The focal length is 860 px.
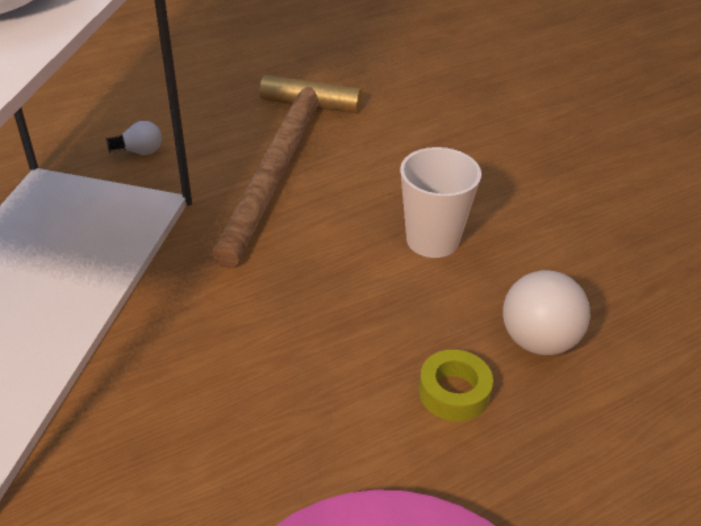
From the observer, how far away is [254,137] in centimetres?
90.8

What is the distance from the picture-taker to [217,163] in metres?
0.872

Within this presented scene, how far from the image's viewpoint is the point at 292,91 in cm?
93.8

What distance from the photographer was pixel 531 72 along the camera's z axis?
1014 mm

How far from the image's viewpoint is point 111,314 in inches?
27.69

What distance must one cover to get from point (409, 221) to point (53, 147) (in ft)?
1.293

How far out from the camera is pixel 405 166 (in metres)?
0.748

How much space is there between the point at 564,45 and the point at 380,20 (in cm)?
23.3

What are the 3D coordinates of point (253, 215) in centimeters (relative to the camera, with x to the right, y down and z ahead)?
(-8.9, -4.4, 78.0)

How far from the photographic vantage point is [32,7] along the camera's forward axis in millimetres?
597

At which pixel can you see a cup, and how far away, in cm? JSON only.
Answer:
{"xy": [437, 212], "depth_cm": 72.9}

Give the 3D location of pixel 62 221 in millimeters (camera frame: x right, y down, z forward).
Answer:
(-267, -38, 787)

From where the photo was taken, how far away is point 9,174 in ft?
2.799

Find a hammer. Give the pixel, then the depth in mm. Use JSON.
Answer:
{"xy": [279, 154], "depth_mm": 845}

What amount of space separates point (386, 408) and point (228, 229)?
0.224 m
